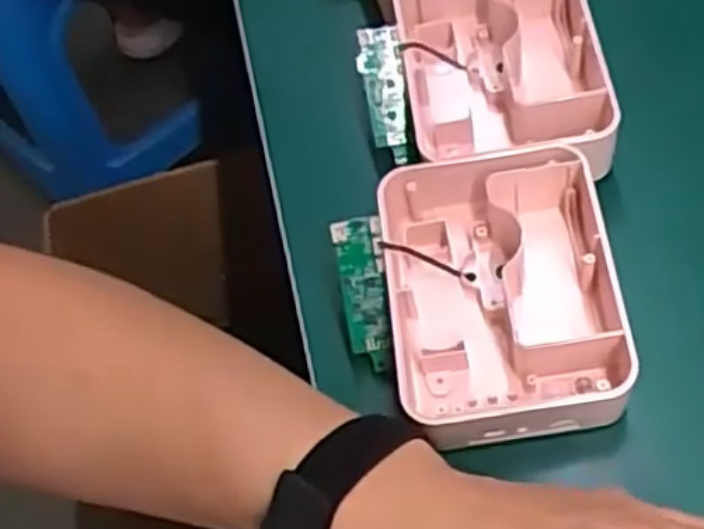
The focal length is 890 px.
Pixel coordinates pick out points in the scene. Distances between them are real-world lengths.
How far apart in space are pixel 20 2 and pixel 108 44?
21.46 inches

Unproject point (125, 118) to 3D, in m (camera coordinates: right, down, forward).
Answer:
(-0.408, -0.268, 1.701)

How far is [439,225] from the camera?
41.9cm

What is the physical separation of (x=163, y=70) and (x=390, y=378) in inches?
51.95

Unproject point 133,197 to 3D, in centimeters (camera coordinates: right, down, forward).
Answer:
(-23.4, -7.4, 101.2)

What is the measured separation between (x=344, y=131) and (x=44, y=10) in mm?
635

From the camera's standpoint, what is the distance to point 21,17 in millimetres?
1067

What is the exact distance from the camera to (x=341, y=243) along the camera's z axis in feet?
1.321

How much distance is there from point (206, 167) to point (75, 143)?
309 millimetres

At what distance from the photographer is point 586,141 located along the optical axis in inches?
16.23

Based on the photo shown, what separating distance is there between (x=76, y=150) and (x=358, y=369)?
36.22 inches

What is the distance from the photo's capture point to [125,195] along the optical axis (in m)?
1.008

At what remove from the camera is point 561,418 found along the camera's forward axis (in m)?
0.364

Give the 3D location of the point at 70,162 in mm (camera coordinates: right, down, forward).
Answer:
(-371, -137, 1251)

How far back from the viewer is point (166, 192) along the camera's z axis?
3.315 ft

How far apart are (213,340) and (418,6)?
9.26 inches

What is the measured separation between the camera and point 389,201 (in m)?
0.430

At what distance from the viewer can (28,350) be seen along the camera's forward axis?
1.130ft
